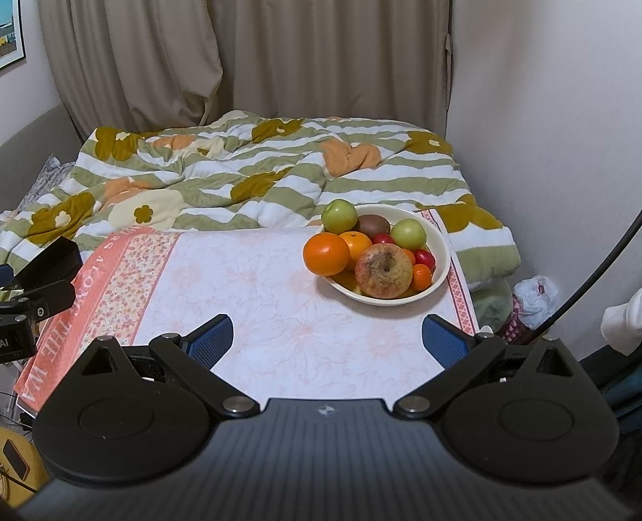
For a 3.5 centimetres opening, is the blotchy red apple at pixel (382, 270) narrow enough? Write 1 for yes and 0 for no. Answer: 0
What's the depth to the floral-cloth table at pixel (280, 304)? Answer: About 39.7 centimetres
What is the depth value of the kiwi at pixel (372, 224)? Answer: About 44.2 centimetres
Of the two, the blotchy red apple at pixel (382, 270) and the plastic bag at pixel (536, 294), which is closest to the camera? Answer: The blotchy red apple
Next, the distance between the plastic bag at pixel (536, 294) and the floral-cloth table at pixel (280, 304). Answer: About 70.6 centimetres
